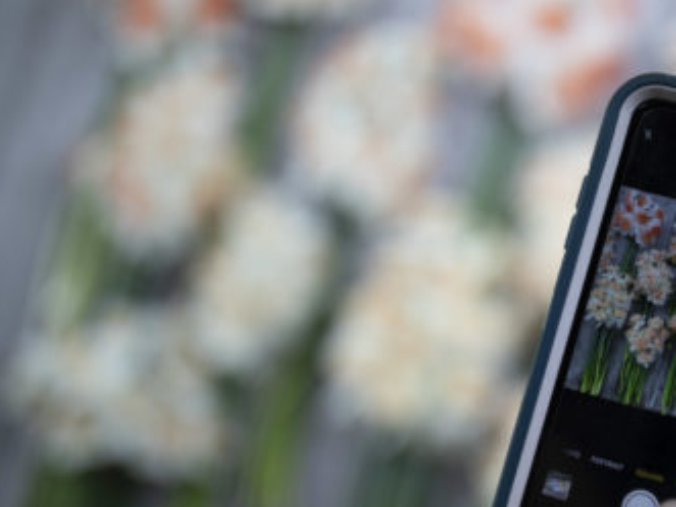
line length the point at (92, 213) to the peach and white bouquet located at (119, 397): 13 cm
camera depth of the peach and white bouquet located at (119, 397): 87 cm
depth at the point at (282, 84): 95 cm
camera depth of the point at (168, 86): 94 cm
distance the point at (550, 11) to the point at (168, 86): 23 cm
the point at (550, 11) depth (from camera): 90 cm
